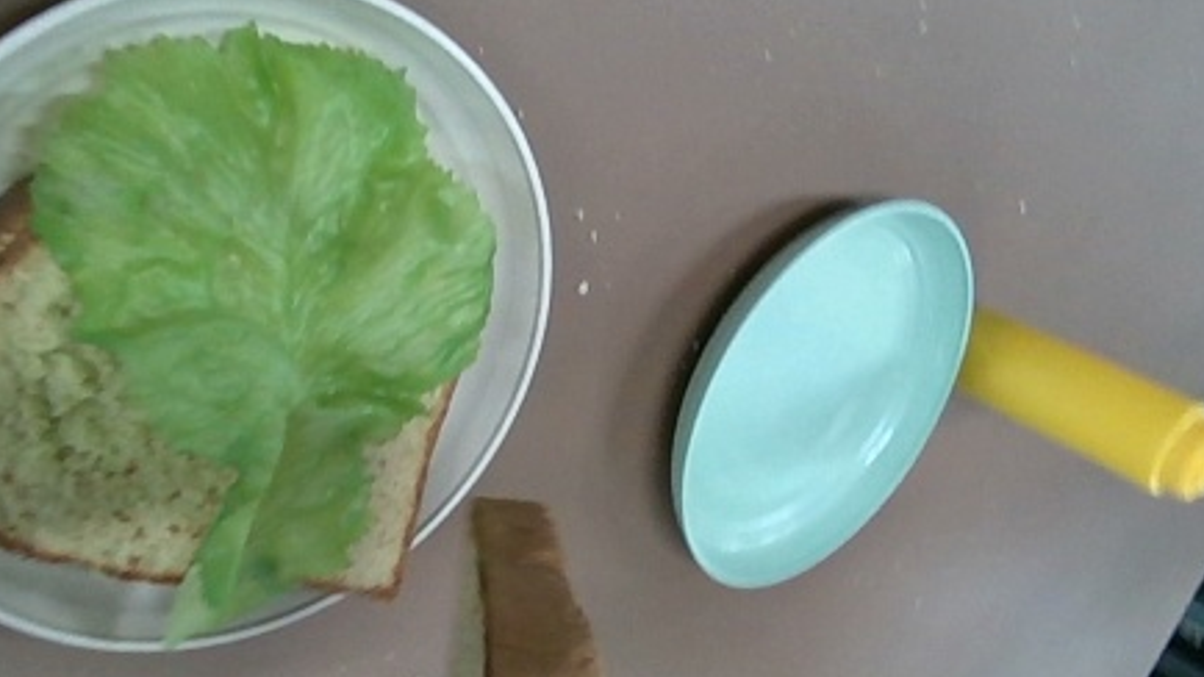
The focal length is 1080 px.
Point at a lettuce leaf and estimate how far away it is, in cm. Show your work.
Pixel: (270, 251)
Edges: (203, 39), (363, 529)
Apparent span = √((363 - 203)² + (529 - 39)²) = 515 px
True span ≈ 14.5 cm
Depth = focal length × true span / apparent span = 1080 × 14.5 / 515 = 30.4 cm
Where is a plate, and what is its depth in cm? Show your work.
Pixel: (825, 375)
Edges: (714, 578), (921, 204)
Apparent span = √((921 - 714)² + (578 - 204)²) = 427 px
True span ≈ 19.8 cm
Depth = focal length × true span / apparent span = 1080 × 19.8 / 427 = 50.1 cm
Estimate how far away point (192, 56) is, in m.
0.264
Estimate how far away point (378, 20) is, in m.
0.282
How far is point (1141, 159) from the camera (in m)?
0.658
